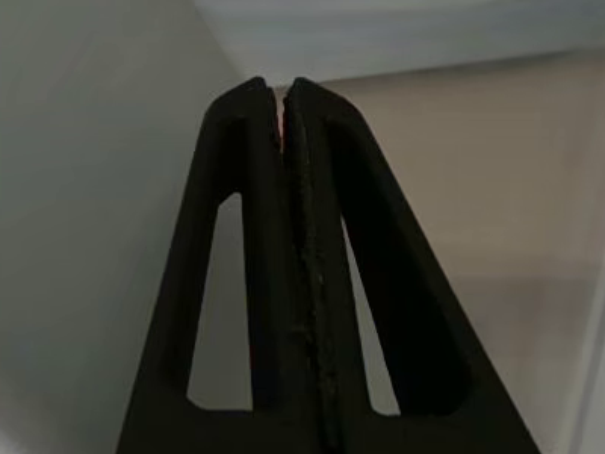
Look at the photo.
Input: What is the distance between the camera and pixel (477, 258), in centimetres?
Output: 51.3
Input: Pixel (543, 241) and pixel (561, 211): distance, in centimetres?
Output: 1.9
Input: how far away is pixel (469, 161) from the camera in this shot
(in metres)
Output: 0.555
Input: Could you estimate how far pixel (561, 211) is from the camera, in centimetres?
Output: 51.1
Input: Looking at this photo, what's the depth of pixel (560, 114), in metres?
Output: 0.548
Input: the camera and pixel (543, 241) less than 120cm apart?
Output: yes
